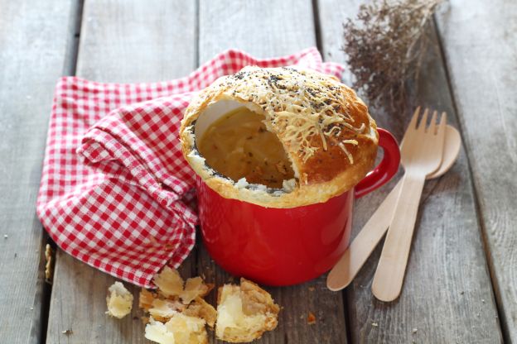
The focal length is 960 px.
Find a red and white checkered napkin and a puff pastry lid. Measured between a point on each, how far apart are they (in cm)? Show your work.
Red and white checkered napkin: at (129, 167), depth ≈ 60.5 cm
Puff pastry lid: at (301, 131), depth ≈ 52.2 cm
Offset across the image ≈ 10.6 cm
Depth offset = 60.5 - 52.2 = 8.3 cm
Distance = sqrt(offset across the image^2 + depth offset^2) = sqrt(10.6^2 + 8.3^2) = 13.5 cm
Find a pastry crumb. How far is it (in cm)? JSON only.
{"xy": [48, 264], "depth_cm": 60.1}
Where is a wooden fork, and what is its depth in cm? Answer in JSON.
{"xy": [408, 202], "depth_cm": 62.6}
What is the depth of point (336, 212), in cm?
55.7
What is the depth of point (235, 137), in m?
0.585
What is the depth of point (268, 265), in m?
0.573
